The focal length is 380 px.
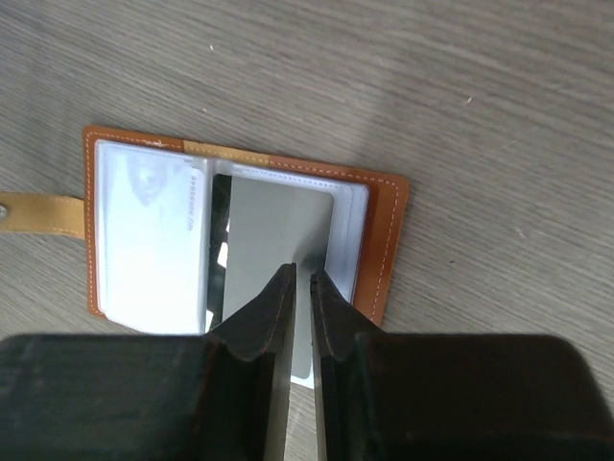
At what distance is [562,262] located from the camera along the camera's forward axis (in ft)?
0.444

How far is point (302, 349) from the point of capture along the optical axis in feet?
0.553

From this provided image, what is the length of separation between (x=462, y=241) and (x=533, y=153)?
39 mm

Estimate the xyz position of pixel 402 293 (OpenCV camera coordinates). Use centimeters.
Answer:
(3.9, 2.6, 15.6)

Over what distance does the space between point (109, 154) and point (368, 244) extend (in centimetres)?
12.8

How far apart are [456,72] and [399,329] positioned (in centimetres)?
10.3

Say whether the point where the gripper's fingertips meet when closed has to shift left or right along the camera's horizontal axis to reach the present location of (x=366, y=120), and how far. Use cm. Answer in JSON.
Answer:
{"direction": "right", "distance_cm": 2.5}

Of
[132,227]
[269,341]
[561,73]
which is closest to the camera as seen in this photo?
[269,341]

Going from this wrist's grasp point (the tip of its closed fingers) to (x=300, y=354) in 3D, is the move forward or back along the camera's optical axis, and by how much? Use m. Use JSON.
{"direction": "forward", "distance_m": 0.020}

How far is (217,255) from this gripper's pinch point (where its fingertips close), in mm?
45

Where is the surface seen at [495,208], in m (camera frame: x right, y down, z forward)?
(0.069, -0.008, 0.138)

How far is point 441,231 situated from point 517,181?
1.25 inches

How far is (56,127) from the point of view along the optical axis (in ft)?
0.634

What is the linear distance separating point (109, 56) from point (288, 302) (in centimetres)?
14.8

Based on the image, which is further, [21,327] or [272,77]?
[21,327]

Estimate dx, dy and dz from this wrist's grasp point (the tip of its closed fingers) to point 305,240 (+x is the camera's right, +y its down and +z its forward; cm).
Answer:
(0.2, -1.4, 0.7)

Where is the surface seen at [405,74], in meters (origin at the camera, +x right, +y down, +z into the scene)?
(0.036, -0.057, 0.138)

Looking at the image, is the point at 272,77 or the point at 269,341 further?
the point at 272,77

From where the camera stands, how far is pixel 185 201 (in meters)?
0.169

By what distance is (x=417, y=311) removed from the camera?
156mm

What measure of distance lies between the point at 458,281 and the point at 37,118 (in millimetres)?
222

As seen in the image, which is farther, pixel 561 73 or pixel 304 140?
pixel 304 140

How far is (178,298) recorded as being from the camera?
183 mm

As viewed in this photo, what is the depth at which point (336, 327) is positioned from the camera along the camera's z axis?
0.281 feet

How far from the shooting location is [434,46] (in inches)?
5.23

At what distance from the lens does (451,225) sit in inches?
5.68

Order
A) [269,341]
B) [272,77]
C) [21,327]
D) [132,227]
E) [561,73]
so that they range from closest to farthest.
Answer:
[269,341]
[561,73]
[272,77]
[132,227]
[21,327]
